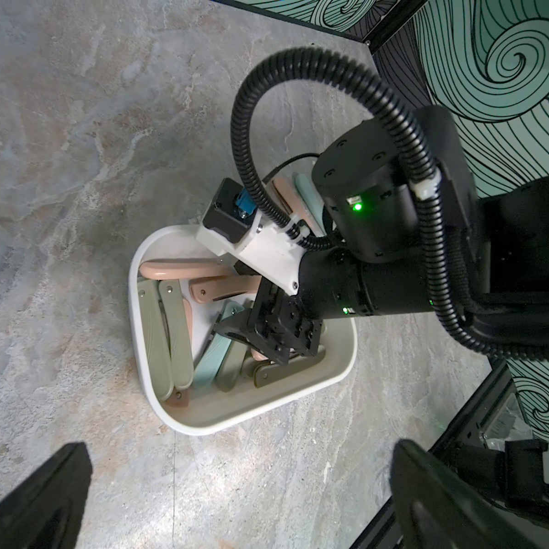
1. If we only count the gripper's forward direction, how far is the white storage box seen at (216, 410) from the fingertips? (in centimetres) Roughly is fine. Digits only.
14
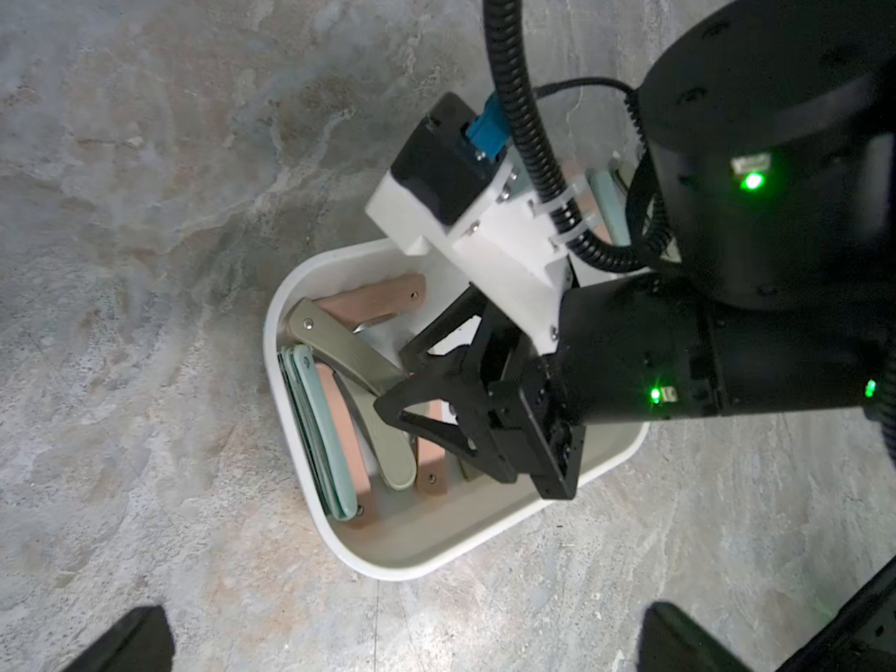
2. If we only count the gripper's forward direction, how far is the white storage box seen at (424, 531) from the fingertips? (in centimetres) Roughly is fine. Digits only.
14
